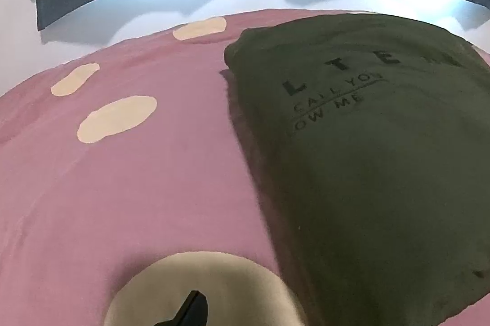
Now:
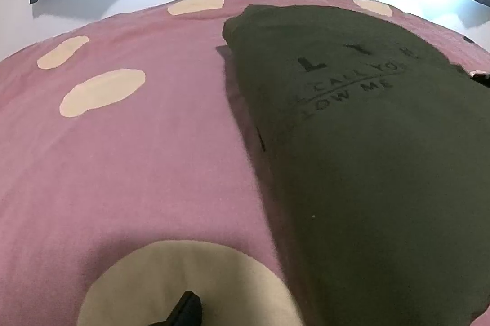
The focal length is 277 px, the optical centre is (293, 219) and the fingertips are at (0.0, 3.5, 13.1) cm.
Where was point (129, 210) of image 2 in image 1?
[147, 225]
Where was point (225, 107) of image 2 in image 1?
[230, 128]
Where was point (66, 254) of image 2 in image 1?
[91, 266]
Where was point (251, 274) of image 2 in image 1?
[256, 277]
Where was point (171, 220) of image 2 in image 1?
[186, 232]
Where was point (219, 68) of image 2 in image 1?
[223, 91]
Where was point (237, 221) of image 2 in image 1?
[245, 230]
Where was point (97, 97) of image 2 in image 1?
[112, 123]
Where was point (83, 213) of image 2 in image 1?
[105, 228]
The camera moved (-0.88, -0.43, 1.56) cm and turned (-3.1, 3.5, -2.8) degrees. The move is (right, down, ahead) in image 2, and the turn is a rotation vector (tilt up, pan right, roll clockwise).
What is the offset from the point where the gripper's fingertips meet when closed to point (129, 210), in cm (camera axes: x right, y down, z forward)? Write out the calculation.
In image 1: (147, 225)
Lens distortion: too large to triangulate
Estimated depth: about 13.4 cm
Right of the camera: about -9.1 cm
Down from the camera: about -0.5 cm
From the fingertips = (right, down, depth) - fingertips = (-9.1, -0.5, 13.4) - (0.0, 3.5, 13.1) = (-9.1, -4.0, 0.3) cm
Between the fingers? no
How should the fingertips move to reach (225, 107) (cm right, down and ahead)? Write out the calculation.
In image 1: (230, 128)
Lens distortion: too large to triangulate
Estimated depth: about 19.3 cm
Right of the camera: about -5.1 cm
Down from the camera: about -8.5 cm
From the fingertips = (right, down, depth) - fingertips = (-5.1, -8.5, 19.3) - (0.0, 3.5, 13.1) = (-5.1, -12.0, 6.2) cm
Between the fingers? no
